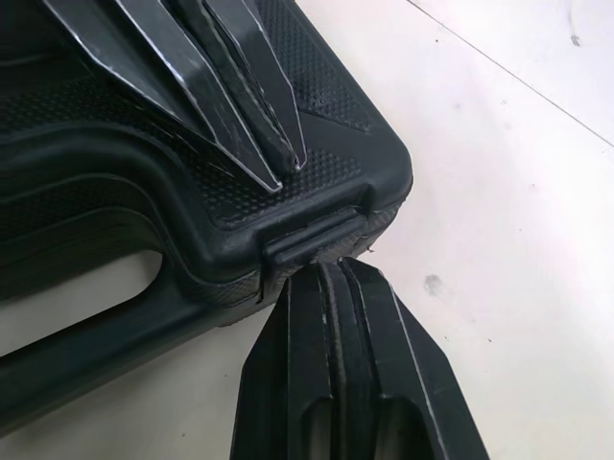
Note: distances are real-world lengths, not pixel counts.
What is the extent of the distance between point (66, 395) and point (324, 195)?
75 mm

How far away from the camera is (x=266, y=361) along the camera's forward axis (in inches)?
2.52

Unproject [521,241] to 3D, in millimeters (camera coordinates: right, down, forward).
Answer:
(95, 5, 167)

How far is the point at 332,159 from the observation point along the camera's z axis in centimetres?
9.5

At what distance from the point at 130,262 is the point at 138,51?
77mm

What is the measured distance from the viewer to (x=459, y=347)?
139 mm

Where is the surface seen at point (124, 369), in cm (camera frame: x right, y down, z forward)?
(-4.5, 3.4, 9.1)

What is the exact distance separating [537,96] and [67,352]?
0.821 feet

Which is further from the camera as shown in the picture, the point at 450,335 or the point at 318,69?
the point at 450,335

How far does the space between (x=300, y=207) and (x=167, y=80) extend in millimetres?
37

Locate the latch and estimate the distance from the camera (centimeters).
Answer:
(313,241), 9.1 centimeters

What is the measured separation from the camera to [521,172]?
7.36 inches

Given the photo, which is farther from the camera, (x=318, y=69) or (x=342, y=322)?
(x=318, y=69)

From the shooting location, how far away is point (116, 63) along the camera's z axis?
2.61 inches

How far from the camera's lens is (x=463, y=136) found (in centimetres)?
19.0

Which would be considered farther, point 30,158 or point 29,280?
point 29,280

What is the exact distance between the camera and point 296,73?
107 mm

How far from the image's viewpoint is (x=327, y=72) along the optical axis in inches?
4.33
